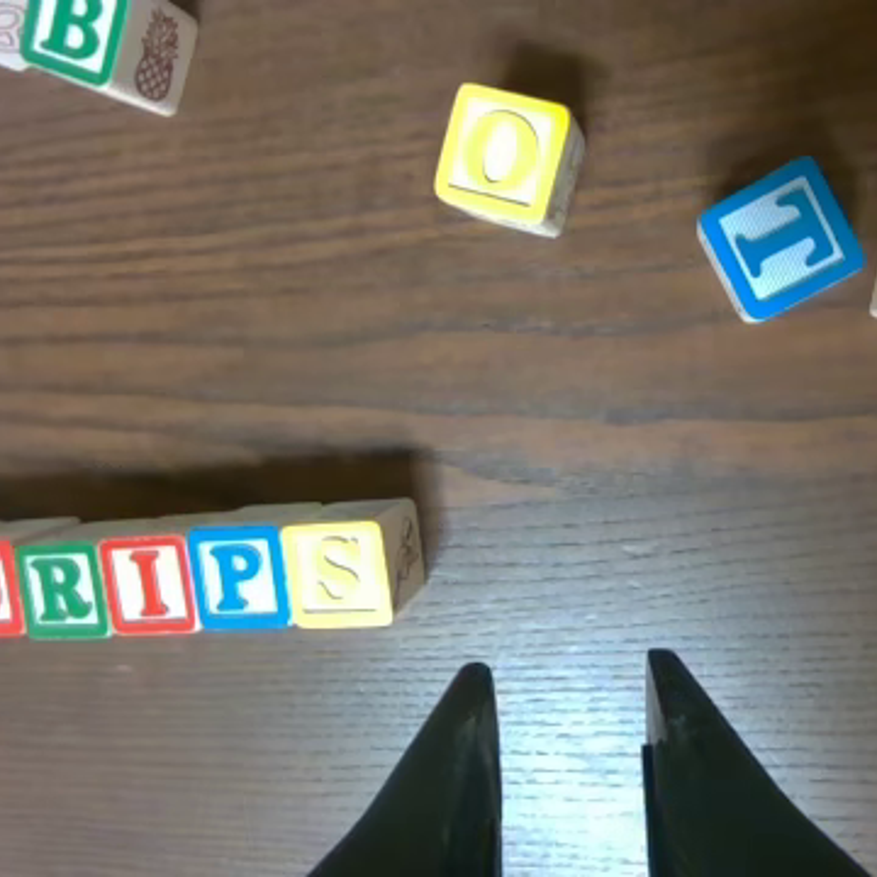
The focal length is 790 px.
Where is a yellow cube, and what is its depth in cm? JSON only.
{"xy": [510, 162], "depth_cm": 19.8}
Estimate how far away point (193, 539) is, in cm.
22.9
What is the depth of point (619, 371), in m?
0.231
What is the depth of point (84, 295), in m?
0.259
